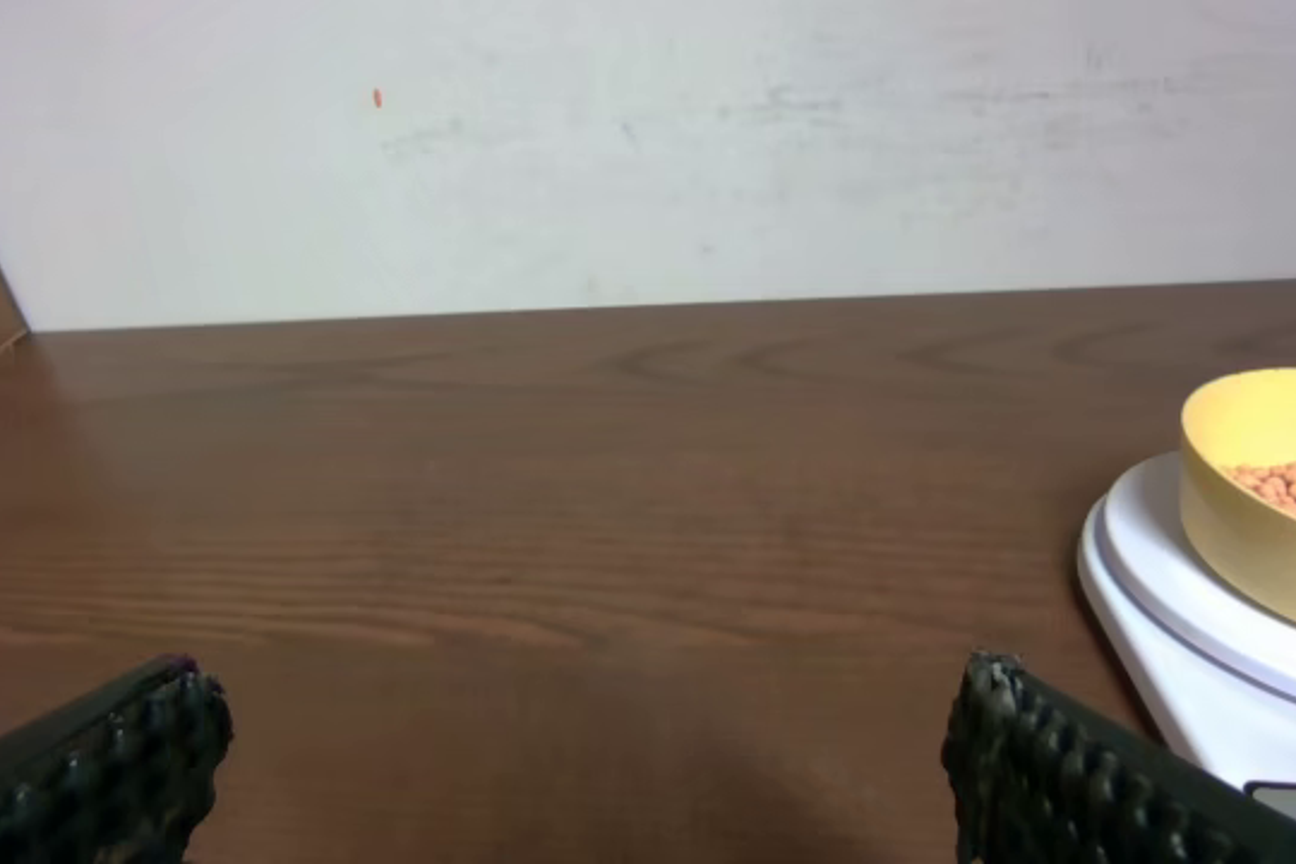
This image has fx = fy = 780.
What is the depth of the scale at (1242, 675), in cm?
26.3
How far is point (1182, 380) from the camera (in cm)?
45.9
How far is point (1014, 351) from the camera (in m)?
0.503
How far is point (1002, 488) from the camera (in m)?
0.385
